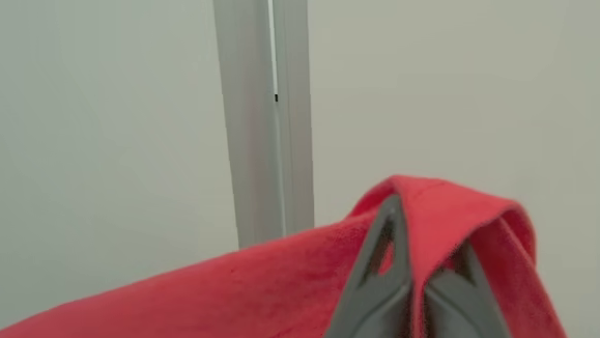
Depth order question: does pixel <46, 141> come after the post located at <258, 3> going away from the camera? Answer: yes
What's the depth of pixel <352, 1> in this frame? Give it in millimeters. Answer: 346mm or so.
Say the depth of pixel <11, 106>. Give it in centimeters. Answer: Looks like 51.9cm.
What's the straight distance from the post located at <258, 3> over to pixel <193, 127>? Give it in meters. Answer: About 0.118m.
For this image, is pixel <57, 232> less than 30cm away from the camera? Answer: no
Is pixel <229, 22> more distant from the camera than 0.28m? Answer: yes
